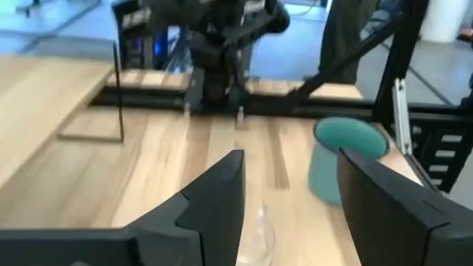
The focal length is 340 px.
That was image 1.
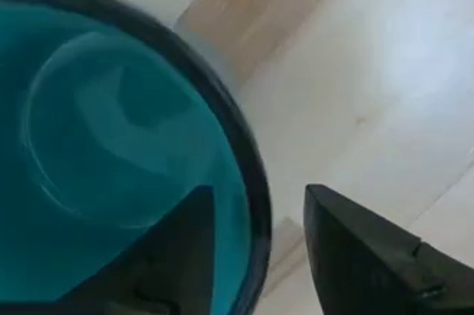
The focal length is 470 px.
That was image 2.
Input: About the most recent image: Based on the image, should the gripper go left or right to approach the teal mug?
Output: Left.
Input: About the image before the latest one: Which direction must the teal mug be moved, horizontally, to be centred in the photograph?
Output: Left.
